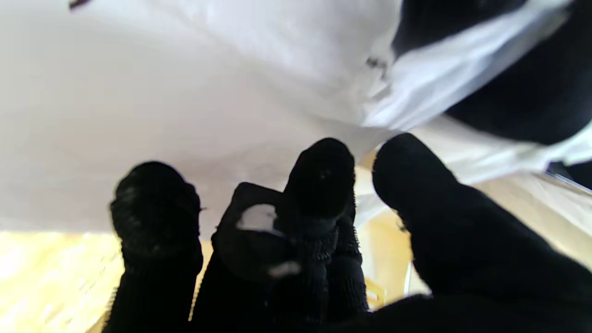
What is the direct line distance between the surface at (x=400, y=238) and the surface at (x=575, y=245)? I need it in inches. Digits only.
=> 20.2
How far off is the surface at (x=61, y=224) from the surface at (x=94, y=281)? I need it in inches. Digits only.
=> 5.1
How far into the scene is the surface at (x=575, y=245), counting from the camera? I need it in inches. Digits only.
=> 25.3
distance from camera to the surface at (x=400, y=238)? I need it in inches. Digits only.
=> 22.0
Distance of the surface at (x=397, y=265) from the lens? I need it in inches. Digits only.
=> 20.0
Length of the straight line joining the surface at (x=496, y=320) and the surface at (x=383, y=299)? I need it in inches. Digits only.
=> 19.1
